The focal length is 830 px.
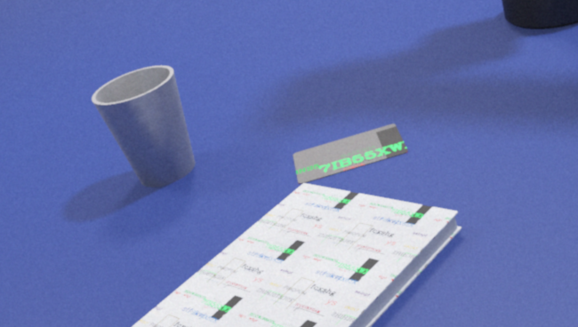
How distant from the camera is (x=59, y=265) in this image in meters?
0.62

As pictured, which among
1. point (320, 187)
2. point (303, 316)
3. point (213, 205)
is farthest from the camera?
point (213, 205)

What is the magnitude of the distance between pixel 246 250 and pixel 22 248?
225mm

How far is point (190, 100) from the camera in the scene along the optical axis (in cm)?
84.9

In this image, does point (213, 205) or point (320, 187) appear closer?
point (320, 187)

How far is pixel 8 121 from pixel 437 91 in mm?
526

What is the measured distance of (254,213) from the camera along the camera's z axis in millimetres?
606

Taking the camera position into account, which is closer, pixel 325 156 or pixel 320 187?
pixel 320 187

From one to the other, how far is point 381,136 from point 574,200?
0.18 m

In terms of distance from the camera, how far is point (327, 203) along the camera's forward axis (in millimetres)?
563

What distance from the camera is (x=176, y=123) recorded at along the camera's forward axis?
2.217 feet

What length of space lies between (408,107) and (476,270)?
0.24m

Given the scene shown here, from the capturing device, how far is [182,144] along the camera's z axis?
27.01 inches

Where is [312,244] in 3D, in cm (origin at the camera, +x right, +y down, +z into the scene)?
(1.5, 5.1, 52.3)

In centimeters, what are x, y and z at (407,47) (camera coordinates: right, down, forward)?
(11.6, -11.3, 80.6)

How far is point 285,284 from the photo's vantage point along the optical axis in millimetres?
493

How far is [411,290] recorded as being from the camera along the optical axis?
476 millimetres
